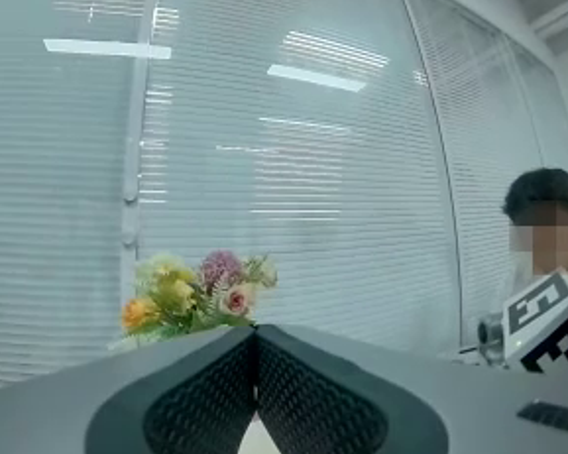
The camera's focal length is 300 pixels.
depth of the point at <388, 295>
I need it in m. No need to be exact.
0.89 m.
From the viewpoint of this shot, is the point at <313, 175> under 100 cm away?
Yes.
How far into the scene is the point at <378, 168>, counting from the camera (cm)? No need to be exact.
91 cm.
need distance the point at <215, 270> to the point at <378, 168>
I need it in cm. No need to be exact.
65 cm.
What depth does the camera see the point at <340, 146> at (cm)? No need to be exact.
85 cm.
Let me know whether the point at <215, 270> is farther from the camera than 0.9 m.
No.
